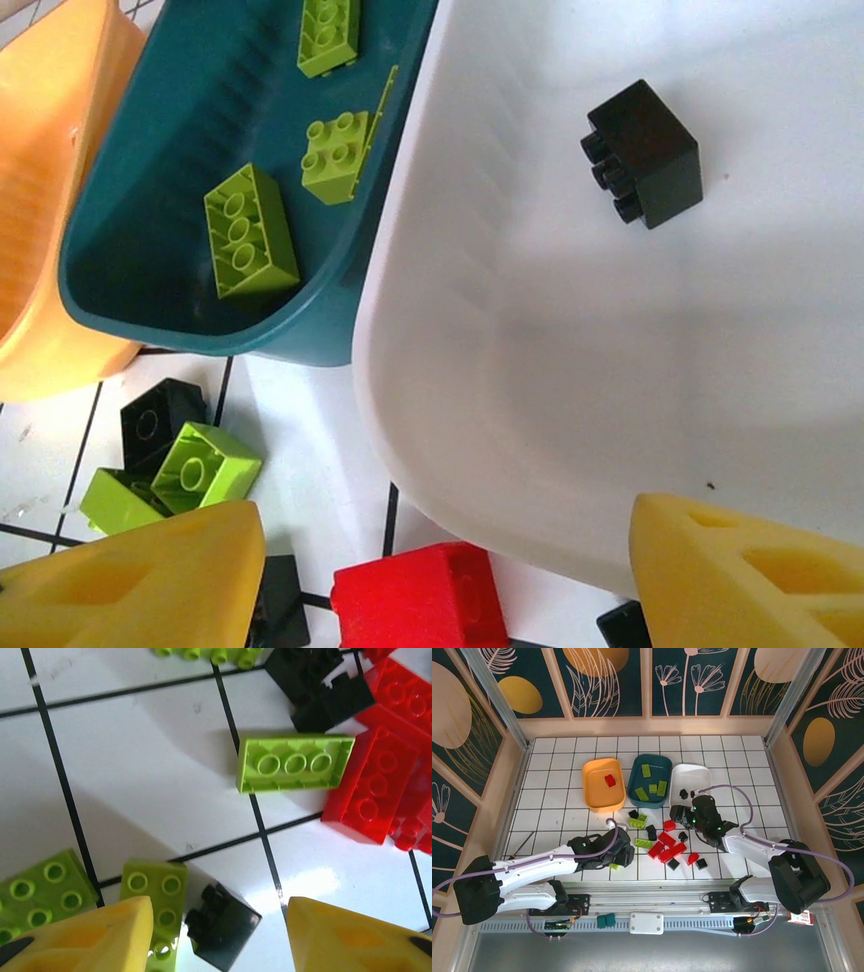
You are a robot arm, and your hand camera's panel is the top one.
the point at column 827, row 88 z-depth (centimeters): 16.5
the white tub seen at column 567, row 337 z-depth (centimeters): 17.9
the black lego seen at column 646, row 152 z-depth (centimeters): 15.3
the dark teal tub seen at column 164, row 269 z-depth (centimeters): 26.1
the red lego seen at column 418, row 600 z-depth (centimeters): 14.7
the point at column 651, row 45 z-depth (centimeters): 19.9
